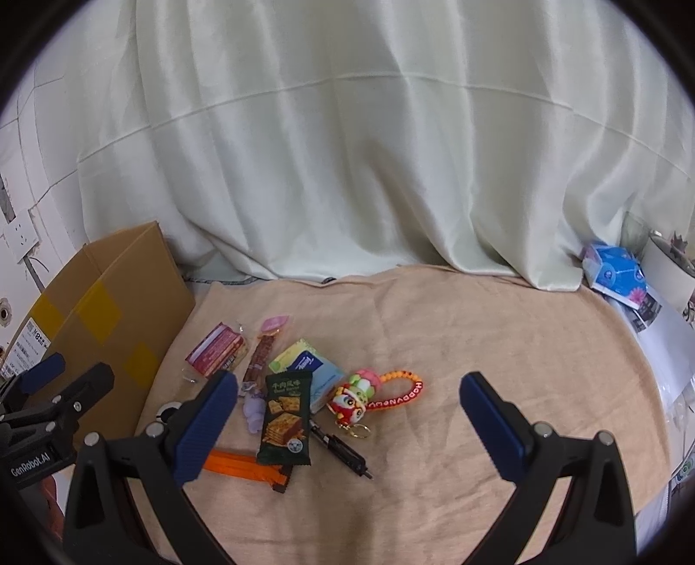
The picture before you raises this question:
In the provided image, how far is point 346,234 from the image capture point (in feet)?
1.361

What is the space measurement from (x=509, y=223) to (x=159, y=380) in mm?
524

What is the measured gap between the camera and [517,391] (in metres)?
0.232

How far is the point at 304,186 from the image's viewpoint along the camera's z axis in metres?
0.352

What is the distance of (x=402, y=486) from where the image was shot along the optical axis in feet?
0.599

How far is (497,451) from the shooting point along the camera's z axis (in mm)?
70

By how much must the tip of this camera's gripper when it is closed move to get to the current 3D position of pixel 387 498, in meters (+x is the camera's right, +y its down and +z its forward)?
(0.033, 0.133, 0.047)

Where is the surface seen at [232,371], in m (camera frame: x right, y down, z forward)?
(-0.139, 0.090, 0.294)

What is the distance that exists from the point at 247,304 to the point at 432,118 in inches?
14.05

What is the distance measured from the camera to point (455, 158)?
0.285m

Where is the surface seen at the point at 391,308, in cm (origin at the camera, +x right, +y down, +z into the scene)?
(5.8, 1.5, 34.9)

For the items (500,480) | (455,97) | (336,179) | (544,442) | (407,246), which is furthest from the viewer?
(407,246)

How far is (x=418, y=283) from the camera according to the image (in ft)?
1.240

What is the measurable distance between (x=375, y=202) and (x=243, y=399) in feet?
0.993

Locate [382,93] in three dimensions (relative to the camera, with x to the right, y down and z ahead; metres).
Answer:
(0.036, -0.213, 0.218)

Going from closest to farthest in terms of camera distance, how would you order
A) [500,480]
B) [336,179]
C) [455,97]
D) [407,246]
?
1. [500,480]
2. [455,97]
3. [336,179]
4. [407,246]

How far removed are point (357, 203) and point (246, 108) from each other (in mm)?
210

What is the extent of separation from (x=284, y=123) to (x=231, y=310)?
0.278 metres

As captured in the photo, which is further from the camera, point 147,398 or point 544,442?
point 147,398

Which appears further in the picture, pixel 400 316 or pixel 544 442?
pixel 400 316

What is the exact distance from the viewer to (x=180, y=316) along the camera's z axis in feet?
1.167

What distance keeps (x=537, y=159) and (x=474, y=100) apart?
4.24 inches

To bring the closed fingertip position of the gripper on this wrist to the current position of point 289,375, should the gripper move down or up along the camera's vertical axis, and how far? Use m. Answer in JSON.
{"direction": "down", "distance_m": 0.040}

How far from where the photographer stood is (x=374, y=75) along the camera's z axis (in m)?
0.206

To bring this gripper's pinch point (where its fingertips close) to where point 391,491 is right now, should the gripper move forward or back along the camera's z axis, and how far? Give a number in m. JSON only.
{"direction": "forward", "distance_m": 0.052}

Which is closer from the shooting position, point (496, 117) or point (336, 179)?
point (496, 117)

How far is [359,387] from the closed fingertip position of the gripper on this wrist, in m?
0.119
